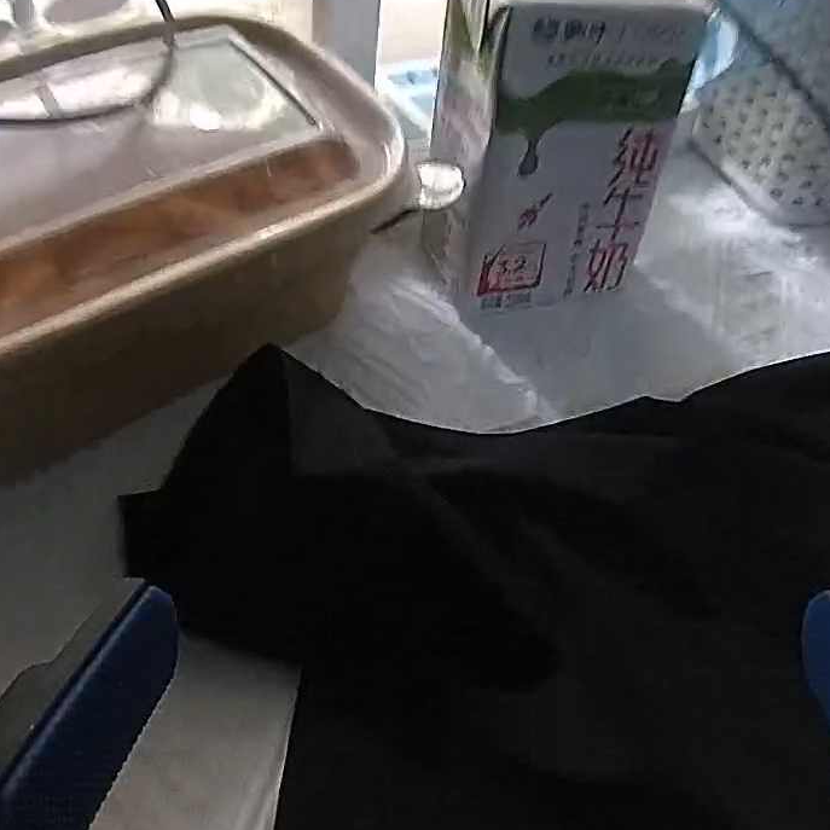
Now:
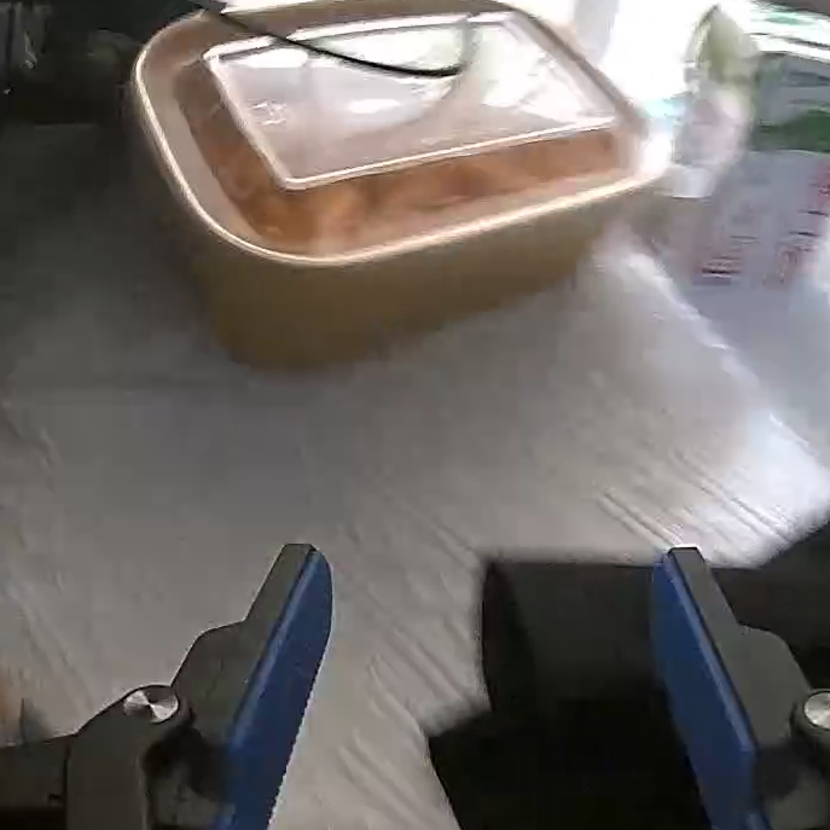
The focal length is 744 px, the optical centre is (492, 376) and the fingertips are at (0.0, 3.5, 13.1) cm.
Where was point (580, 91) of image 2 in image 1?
[304, 98]
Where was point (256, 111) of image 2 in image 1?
out of view
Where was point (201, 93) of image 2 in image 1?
out of view
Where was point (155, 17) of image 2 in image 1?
out of view
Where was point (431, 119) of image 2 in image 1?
[113, 165]
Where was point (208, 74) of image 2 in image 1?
out of view
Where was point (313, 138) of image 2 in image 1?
out of view
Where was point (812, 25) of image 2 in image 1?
out of view
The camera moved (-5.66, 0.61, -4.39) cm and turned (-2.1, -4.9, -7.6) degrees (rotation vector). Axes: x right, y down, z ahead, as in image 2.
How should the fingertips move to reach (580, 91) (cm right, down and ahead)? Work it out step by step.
Same point in image 1: (304, 98)
Lens distortion: too large to triangulate
Depth ≈ 24.8 cm
Right of the camera ≈ 3.1 cm
Down from the camera ≈ -10.1 cm
From the fingertips = (right, down, depth) − fingertips = (3.1, -10.1, 24.8) − (0.0, 3.5, 13.1) = (3.1, -13.6, 11.7) cm
Is that point where the fingertips would close? no
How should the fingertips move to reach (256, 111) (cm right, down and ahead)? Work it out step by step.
Same point in image 1: out of view, so can't triangulate
Depth ≈ 19.6 cm
Right of the camera ≈ -6.7 cm
Down from the camera ≈ -7.6 cm
From the fingertips = (right, down, depth) − fingertips = (-6.7, -7.6, 19.6) − (0.0, 3.5, 13.1) = (-6.7, -11.1, 6.5) cm
Is that point where the fingertips would close? no
